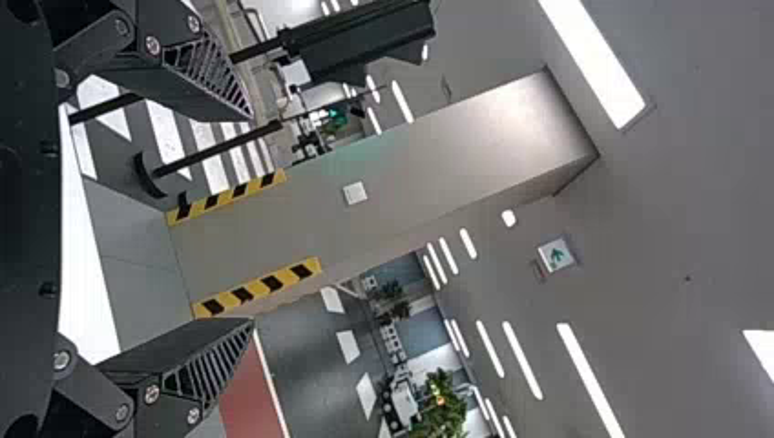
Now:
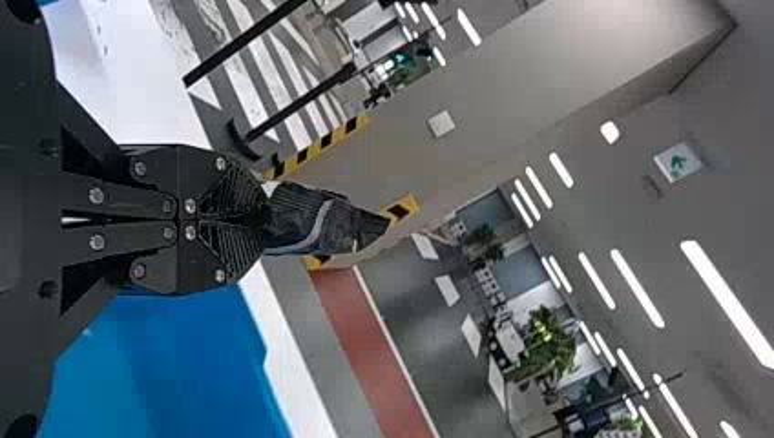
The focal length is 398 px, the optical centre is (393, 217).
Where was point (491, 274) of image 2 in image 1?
[396, 332]
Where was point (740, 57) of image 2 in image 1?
[601, 180]
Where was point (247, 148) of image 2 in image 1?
[152, 185]
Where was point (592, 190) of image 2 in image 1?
[491, 265]
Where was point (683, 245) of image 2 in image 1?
[559, 326]
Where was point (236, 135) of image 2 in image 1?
[142, 170]
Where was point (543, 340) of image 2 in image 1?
[436, 404]
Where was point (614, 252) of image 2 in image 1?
[505, 324]
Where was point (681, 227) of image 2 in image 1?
[559, 310]
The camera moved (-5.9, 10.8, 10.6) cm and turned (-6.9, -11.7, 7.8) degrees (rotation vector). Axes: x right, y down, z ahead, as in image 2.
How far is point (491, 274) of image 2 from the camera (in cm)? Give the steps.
Same point in image 1: (396, 332)
Lens distortion: small
With the camera's turn undone = (396, 332) rotated by (6.9, 11.7, -7.8) degrees = (490, 277)
Shift in y = 277 - 274 = 3 px, too small to triangulate
Estimated depth ≈ 1122.6 cm
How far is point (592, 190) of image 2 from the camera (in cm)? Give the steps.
Same point in image 1: (491, 265)
Lens distortion: small
With the camera's turn undone = (491, 265) rotated by (6.9, 11.7, -7.8) degrees = (585, 198)
Shift in y = 198 - 190 = 8 px, too small to triangulate
Estimated depth ≈ 549.7 cm
